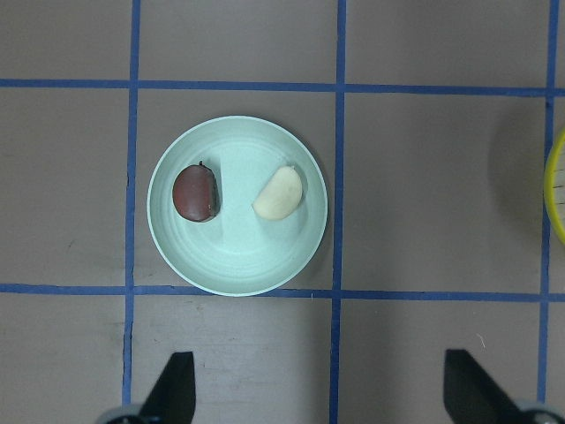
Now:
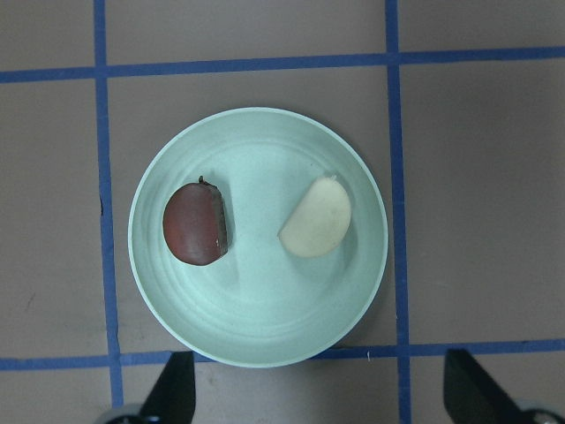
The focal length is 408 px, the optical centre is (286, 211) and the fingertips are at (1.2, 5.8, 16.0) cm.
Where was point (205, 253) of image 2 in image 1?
[200, 213]
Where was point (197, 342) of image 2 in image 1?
[190, 276]
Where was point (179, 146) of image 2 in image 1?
[186, 140]
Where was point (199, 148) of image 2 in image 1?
[201, 142]
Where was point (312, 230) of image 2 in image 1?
[274, 201]
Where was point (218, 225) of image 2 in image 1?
[210, 195]
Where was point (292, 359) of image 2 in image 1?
[257, 291]
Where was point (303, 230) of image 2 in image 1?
[268, 201]
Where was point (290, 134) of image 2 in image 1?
[265, 136]
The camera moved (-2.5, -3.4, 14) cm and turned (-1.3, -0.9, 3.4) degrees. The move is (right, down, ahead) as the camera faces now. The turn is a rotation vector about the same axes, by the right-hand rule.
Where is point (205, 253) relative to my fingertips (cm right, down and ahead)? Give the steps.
In image 1: (200, 213)
Lens distortion: small
Without the rotation = (200, 213) rotated by (1.3, 0.9, -3.4) degrees = (207, 209)
Disparity in y = 209 - 253 = -44 px
Pixels from centre = 209 - 211 = -2 px
Depth = (focal length * move down - pixels from centre * move ahead) / disparity = (408 * (-3.4) - (-2) * 14) / (-44) = (-1387.2 - (-28)) / (-44) = -1359.2 / (-44) = 30.9 cm
Right of the camera = (x - centre x) * depth / focal length = (205 - 286) * 30.9 / 408 = -6.1 cm
Down from the camera = (y - centre y) * depth / focal length = (253 - 211) * 30.9 / 408 = 3.2 cm
Offset = (right, down, depth) - fingertips = (-6.1, 3.2, 30.9) - (1.2, 5.8, 16.0) = (-7.3, -2.6, 14.9) cm
Is that point where the fingertips would close? no
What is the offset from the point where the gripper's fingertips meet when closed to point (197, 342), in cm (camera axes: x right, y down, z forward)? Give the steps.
In image 1: (190, 276)
Lens distortion: small
Without the rotation = (190, 276) rotated by (1.3, 0.9, -3.4) degrees = (201, 272)
Disparity in y = 272 - 342 = -70 px
Pixels from centre = 272 - 211 = 61 px
Depth = (focal length * move down - pixels from centre * move ahead) / disparity = (408 * (-3.4) - 61 * 14) / (-70) = (-1387.2 - 854) / (-70) = -2241.2 / (-70) = 32.0 cm
Right of the camera = (x - centre x) * depth / focal length = (197 - 286) * 32.0 / 408 = -7.0 cm
Down from the camera = (y - centre y) * depth / focal length = (342 - 211) * 32.0 / 408 = 10.3 cm
Offset = (right, down, depth) - fingertips = (-7.0, 10.3, 32.0) - (1.2, 5.8, 16.0) = (-8.2, 4.5, 16.0) cm
Is that point where the fingertips would close? no
